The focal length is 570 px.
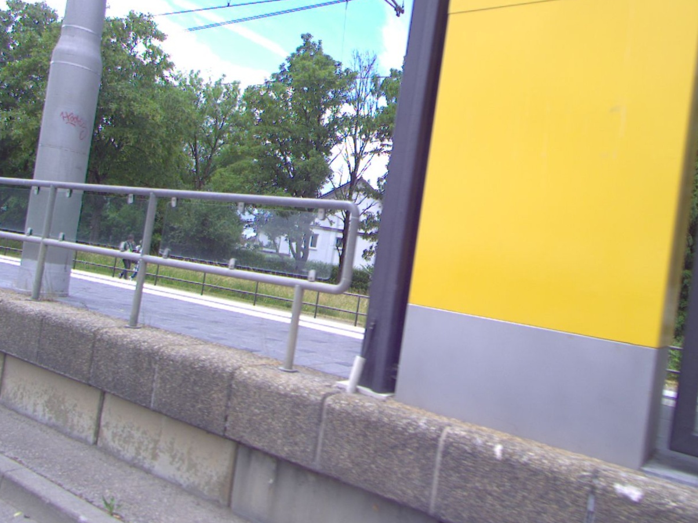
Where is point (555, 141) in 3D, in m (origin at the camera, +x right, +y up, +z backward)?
(0.87, 0.48, -2.34)

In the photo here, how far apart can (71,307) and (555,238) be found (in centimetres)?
375

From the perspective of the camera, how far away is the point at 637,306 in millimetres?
2096

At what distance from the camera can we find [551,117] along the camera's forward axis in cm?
235

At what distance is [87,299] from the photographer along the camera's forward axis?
524 cm

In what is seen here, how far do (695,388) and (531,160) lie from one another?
40.1 ft

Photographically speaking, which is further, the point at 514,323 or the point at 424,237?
the point at 424,237

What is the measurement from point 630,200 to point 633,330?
0.49 meters

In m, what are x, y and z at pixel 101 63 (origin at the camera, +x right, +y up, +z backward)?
(-2.13, 1.65, -5.21)

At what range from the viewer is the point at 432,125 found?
2.81m

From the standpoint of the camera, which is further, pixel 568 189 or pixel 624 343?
pixel 568 189

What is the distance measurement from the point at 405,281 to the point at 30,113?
3310cm

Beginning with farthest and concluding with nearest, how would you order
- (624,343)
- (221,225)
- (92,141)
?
(221,225) → (92,141) → (624,343)

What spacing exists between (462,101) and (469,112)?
0.06 m

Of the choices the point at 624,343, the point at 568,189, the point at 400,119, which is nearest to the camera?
the point at 624,343

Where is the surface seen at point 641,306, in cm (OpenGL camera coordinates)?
(111, -17, -208)

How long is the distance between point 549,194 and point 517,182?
0.15m

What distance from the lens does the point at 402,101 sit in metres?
2.83

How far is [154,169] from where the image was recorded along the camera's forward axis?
31.1 m

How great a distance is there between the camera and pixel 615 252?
2161mm

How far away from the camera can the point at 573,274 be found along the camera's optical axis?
2.24 metres

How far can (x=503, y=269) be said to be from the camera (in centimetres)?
242
